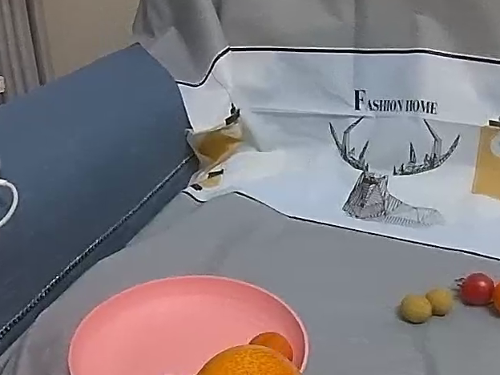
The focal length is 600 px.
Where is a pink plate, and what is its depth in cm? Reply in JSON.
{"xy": [159, 329], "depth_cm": 53.0}
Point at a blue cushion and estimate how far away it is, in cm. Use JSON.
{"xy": [96, 151], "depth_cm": 61.7}
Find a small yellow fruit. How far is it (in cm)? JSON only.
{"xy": [417, 308], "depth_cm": 53.9}
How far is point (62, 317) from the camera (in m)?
0.520
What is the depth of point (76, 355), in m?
0.478
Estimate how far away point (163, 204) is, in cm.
75.5
